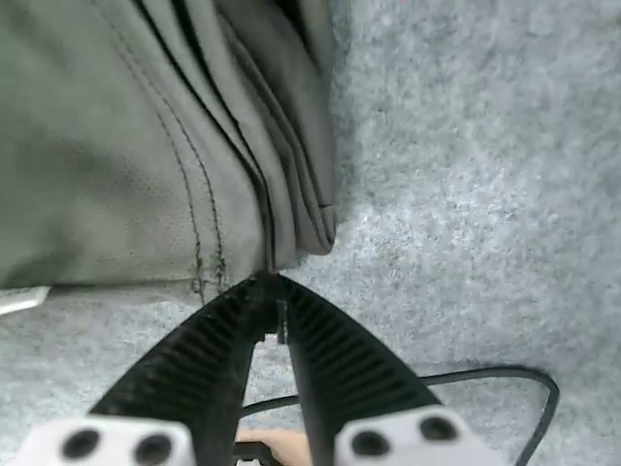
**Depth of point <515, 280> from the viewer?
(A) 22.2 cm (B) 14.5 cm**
(B)

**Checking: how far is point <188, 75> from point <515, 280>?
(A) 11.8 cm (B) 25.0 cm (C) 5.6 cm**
(A)

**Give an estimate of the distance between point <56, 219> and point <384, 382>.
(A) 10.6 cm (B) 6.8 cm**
(A)

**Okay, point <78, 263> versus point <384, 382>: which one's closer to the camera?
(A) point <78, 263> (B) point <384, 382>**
(B)

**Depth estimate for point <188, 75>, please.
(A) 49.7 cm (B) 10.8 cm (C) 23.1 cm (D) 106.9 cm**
(B)

